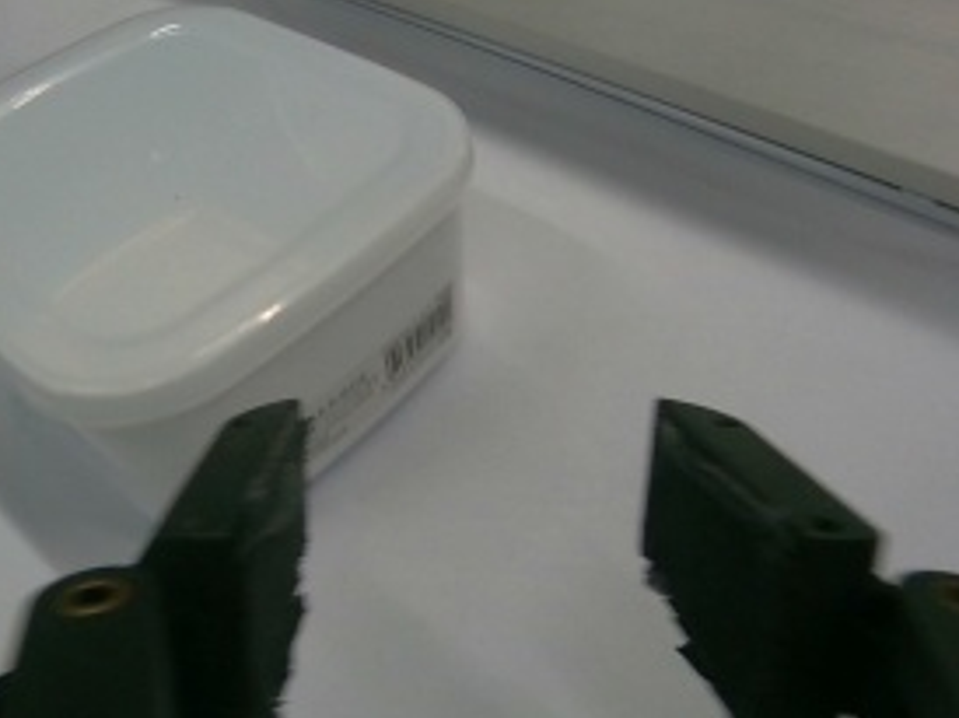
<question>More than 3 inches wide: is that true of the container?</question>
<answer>Yes</answer>
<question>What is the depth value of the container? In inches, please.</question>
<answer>6.6</answer>
